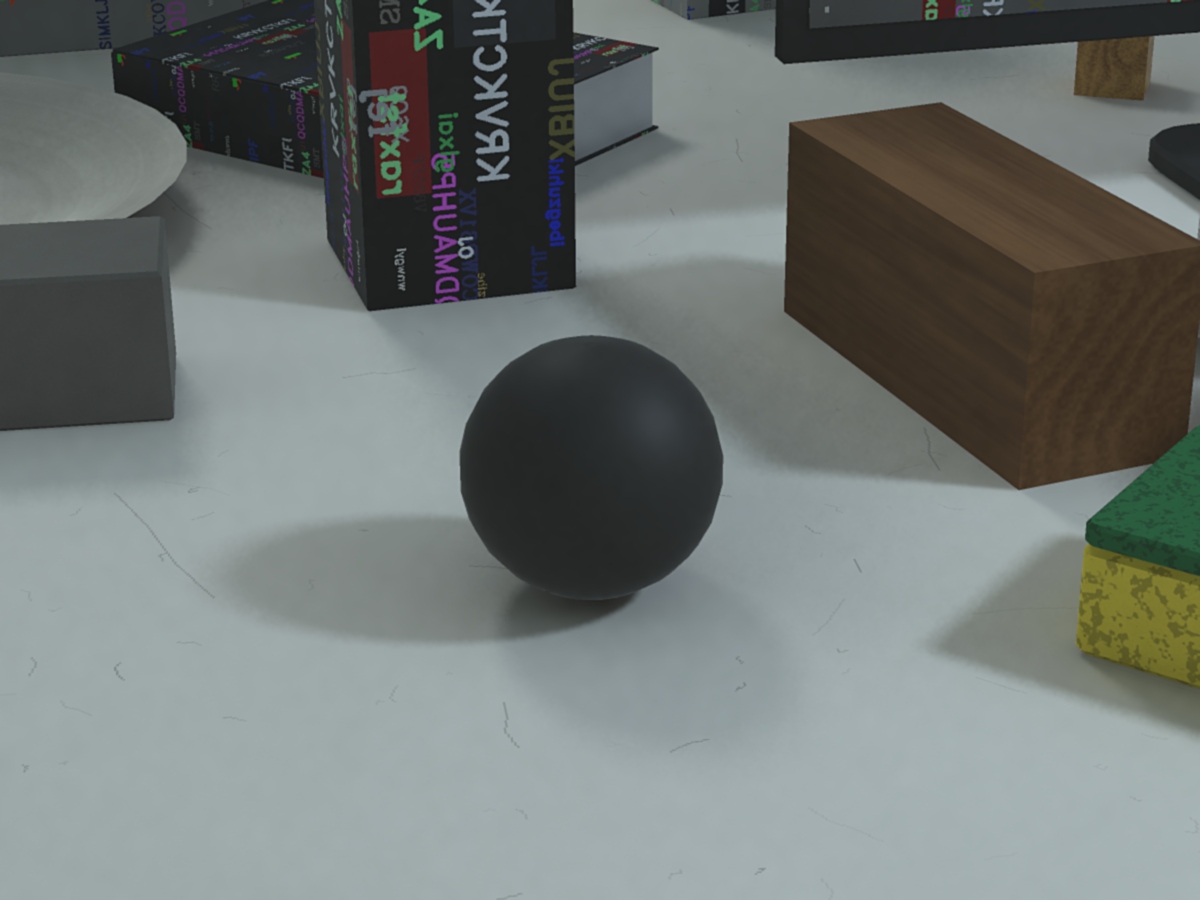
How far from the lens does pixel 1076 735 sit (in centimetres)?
56.0

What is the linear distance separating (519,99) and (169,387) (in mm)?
155

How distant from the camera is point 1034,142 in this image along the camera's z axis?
962mm

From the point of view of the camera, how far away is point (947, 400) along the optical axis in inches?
27.80

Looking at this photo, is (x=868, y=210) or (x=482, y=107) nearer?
(x=868, y=210)

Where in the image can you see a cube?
[1114,68]

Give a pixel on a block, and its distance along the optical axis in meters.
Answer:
(993, 291), 0.671 meters

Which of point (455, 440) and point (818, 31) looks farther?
point (818, 31)

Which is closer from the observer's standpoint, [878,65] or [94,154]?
[94,154]

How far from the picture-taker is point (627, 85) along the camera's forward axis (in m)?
0.959

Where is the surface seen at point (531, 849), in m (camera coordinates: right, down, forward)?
(-0.015, 0.085, 0.519)

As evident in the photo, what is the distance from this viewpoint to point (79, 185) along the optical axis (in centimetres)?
89.4

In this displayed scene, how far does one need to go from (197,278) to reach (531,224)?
0.119m

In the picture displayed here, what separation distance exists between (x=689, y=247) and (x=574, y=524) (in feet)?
0.946

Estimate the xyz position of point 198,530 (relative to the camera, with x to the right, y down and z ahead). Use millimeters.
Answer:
(-109, 22, 657)

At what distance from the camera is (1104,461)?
0.685 metres

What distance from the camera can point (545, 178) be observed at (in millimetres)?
800

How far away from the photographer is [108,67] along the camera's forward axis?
1067mm

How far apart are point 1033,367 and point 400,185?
0.230 metres
